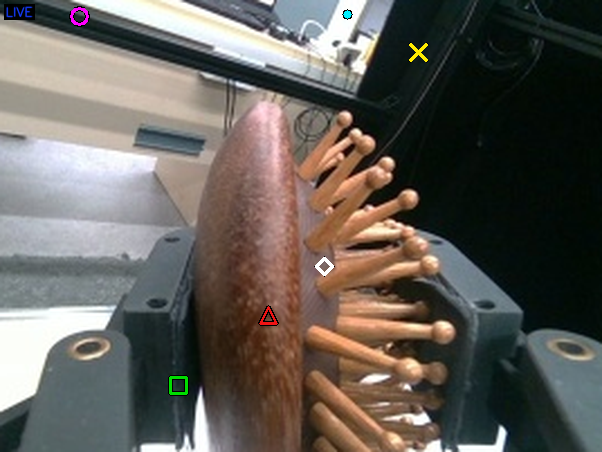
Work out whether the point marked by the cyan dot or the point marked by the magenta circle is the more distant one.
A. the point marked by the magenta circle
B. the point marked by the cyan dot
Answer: B
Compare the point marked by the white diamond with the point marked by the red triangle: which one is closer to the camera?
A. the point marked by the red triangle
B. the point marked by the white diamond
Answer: A
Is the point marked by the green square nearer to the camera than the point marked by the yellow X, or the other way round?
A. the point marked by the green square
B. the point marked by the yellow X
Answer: A
